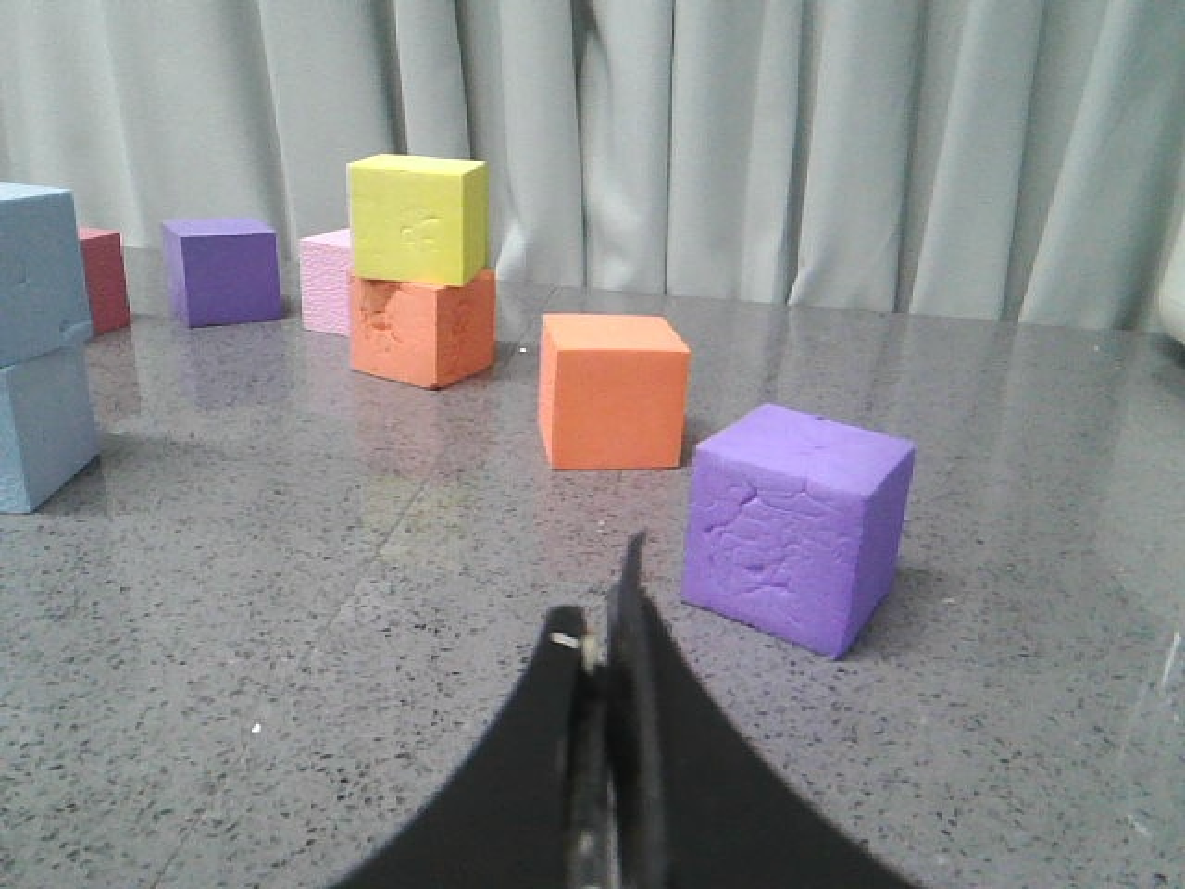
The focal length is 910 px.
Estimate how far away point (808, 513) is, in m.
0.286
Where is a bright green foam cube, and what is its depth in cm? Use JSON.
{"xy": [417, 208], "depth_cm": 48.3}
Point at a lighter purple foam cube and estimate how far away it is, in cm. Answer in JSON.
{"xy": [800, 495], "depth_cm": 28.6}
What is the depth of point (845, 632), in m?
0.292
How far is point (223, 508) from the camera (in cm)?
36.9
